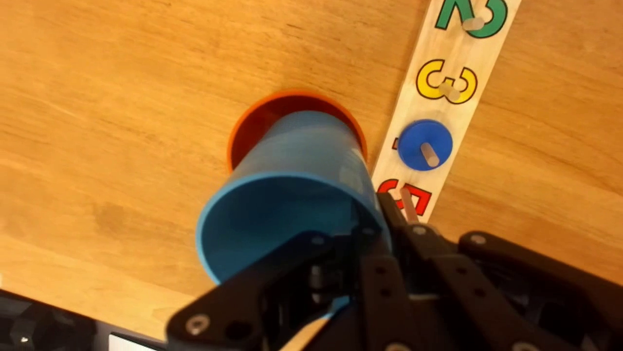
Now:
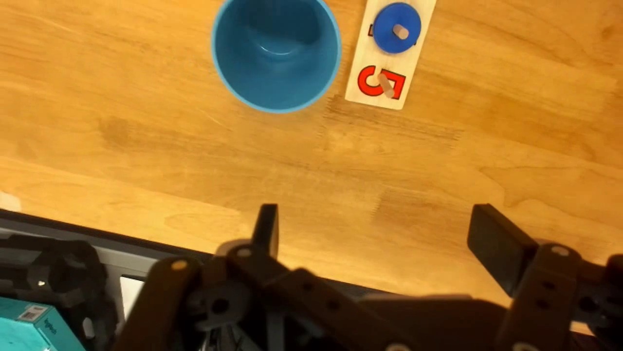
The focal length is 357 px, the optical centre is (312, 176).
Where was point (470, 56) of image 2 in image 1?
[506, 176]
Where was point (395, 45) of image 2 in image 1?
[421, 162]
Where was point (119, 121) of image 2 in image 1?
[114, 208]
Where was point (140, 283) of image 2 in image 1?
[130, 343]
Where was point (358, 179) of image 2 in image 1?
hidden
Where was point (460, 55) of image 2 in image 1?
[495, 174]
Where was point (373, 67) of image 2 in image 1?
[395, 181]
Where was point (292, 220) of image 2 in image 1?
hidden
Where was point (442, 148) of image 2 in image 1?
hidden
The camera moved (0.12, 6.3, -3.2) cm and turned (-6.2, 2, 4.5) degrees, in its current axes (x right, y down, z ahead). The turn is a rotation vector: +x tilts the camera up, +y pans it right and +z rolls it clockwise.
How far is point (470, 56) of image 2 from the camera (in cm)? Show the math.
Match in image 1: (506, 176)
Lens distortion: small
Without the rotation = (506, 176) rotated by (6.2, -2, -4.5) degrees = (490, 123)
Shift in y = 123 - 56 = 67 px
Pixels from centre = 123 - 176 = -53 px
Depth = (focal length * move down - pixels from centre * move ahead) / shift = (357 * 6.3 - (-53) * (-3.2)) / 67 = (2249.1 - 169.6) / 67 = 2079.5 / 67 = 31.0 cm
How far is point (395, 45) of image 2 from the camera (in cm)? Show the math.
Match in image 1: (421, 162)
Lens distortion: small
Without the rotation = (421, 162) rotated by (6.2, -2, -4.5) degrees = (406, 115)
Shift in y = 115 - 45 = 70 px
Pixels from centre = 115 - 176 = -61 px
Depth = (focal length * move down - pixels from centre * move ahead) / shift = (357 * 6.3 - (-61) * (-3.2)) / 70 = (2249.1 - 195.2) / 70 = 2053.9 / 70 = 29.3 cm
